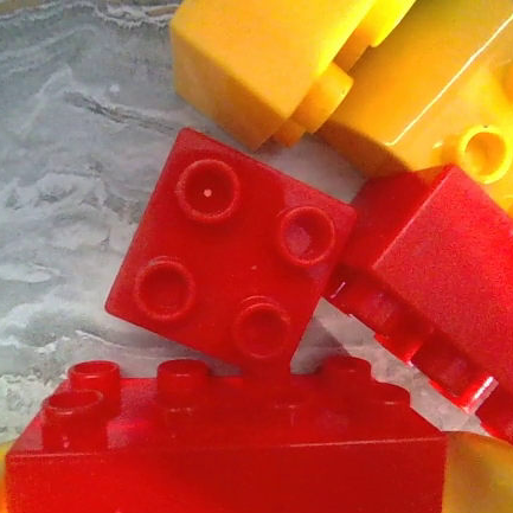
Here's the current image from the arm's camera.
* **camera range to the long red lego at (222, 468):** 2.6 inches
